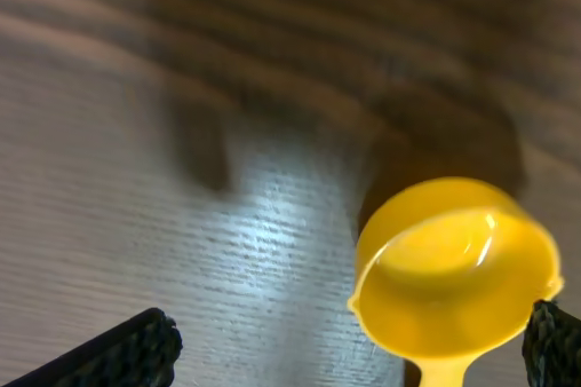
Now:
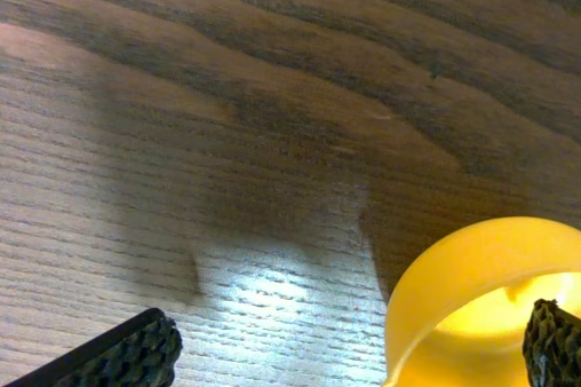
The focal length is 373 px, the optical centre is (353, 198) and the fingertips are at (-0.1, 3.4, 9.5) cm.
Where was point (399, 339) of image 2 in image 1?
[362, 260]
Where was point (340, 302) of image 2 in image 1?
[321, 249]
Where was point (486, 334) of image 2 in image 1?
[434, 271]
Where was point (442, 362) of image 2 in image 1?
[398, 293]
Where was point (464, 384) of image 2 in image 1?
[416, 313]
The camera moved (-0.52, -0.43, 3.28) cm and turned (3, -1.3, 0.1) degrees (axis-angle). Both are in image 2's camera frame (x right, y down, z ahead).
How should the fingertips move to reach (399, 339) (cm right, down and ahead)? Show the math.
Match in image 1: (362, 260)
Lens distortion: small
Corrected for the turn = (362, 260) rotated by (-3, 1.3, -0.1) degrees = (371, 280)
Parallax in y = 280 - 339 = -59 px
Pixels from centre = 280 - 198 = 82 px
Depth = (focal length * move down - pixels from centre * move ahead) / parallax = (373 * (-0.43) - 82 * 3.28) / (-59) = (-160.39 - 268.96) / (-59) = -429.35 / (-59) = 7.3 cm
Right of the camera = (x - centre x) * depth / focal length = (399 - 353) * 7.3 / 373 = 0.9 cm
Down from the camera = (y - centre y) * depth / focal length = (339 - 198) * 7.3 / 373 = 2.8 cm
Offset = (right, down, depth) - fingertips = (0.9, 2.8, 7.3) - (-0.1, 3.4, 9.5) = (1.0, -0.6, -2.2) cm
Is that point where the fingertips would close? maybe
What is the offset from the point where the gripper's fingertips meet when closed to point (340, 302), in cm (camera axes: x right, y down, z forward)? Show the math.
Match in image 1: (321, 249)
Lens distortion: small
Corrected for the turn = (321, 249) rotated by (-3, 1.3, -0.1) degrees = (329, 269)
Parallax in y = 269 - 302 = -33 px
Pixels from centre = 269 - 198 = 71 px
Depth = (focal length * move down - pixels from centre * move ahead) / parallax = (373 * (-0.43) - 71 * 3.28) / (-33) = (-160.39 - 232.88) / (-33) = -393.27 / (-33) = 11.9 cm
Right of the camera = (x - centre x) * depth / focal length = (340 - 353) * 11.9 / 373 = -0.4 cm
Down from the camera = (y - centre y) * depth / focal length = (302 - 198) * 11.9 / 373 = 3.3 cm
Offset = (right, down, depth) - fingertips = (-0.4, 3.3, 11.9) - (-0.1, 3.4, 9.5) = (-0.3, -0.1, 2.4) cm
Is that point where the fingertips would close? no
